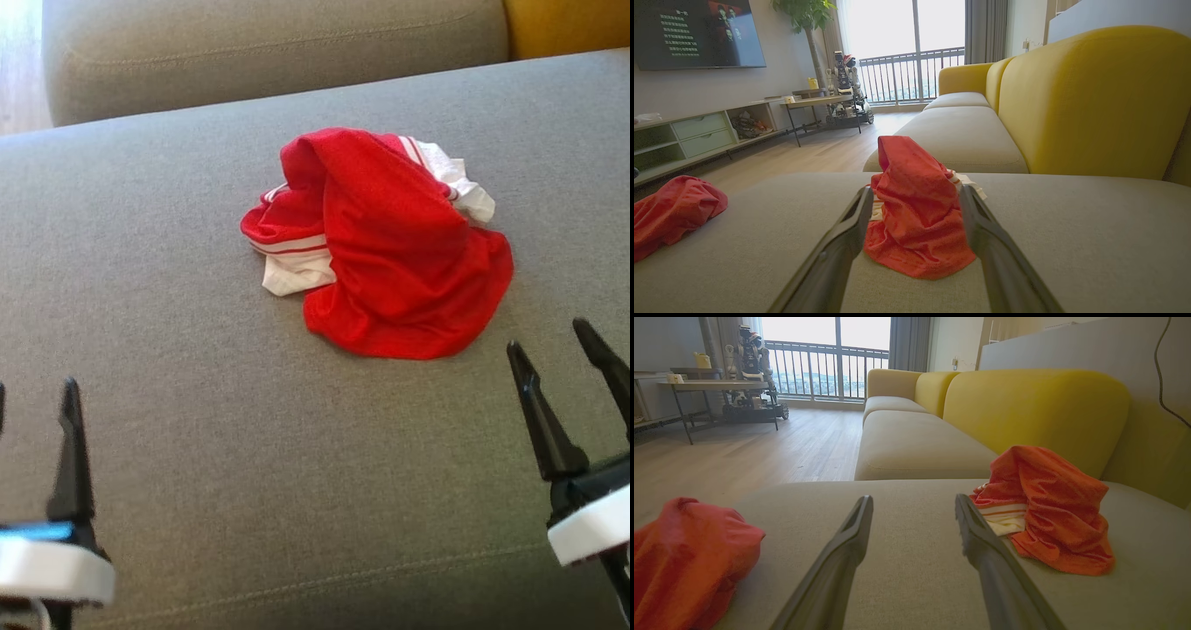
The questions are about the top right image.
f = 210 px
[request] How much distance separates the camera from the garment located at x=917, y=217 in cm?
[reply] 26.8
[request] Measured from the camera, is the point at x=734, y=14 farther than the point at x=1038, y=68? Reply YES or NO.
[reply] YES.
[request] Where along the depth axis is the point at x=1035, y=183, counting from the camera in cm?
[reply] 44.2
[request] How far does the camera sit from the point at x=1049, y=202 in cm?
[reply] 37.1
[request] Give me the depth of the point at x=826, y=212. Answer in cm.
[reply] 40.4
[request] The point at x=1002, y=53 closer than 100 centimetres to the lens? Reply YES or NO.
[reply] NO.
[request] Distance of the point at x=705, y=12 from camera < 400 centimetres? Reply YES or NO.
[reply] YES.
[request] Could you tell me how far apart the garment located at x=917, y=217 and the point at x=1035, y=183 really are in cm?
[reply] 30.2
